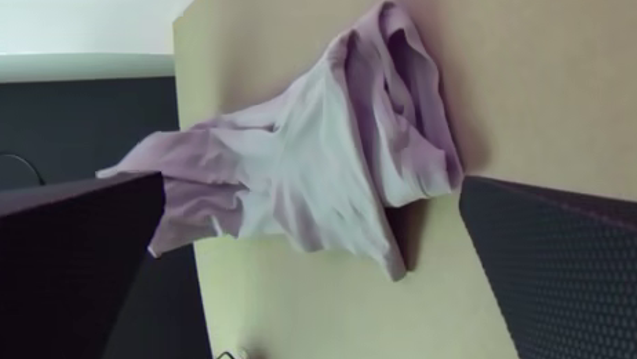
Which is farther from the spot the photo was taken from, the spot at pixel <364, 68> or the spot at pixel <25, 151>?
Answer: the spot at pixel <25, 151>
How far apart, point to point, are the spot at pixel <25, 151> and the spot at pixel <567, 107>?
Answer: about 1890 mm
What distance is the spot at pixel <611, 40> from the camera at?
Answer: about 203 mm
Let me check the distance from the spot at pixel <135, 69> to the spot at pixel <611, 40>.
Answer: about 1640 mm
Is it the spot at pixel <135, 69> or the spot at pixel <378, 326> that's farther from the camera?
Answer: the spot at pixel <135, 69>
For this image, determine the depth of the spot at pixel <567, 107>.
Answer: about 236 mm
